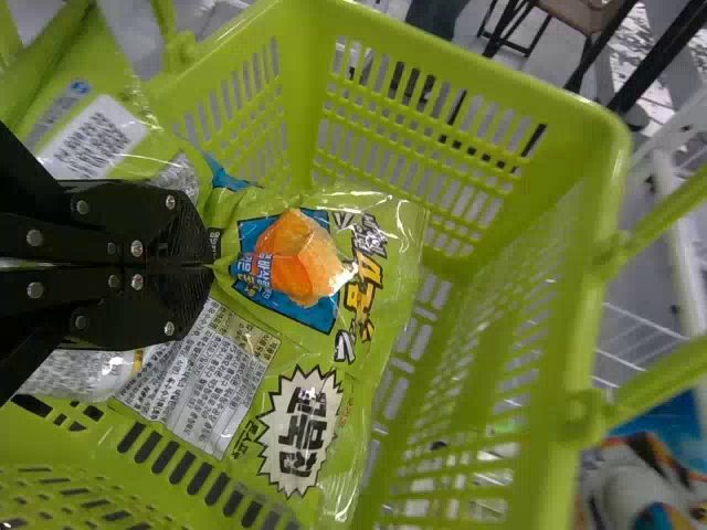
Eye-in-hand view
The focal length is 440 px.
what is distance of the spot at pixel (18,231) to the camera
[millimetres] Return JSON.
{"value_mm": 89}

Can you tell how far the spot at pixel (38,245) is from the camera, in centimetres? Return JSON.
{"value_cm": 9.4}

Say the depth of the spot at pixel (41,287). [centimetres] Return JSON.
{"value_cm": 9.4}

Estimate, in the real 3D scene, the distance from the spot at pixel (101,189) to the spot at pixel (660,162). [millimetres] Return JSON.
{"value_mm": 341}

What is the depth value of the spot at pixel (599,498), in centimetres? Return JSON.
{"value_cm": 35.4}

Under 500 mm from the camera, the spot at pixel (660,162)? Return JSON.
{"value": true}

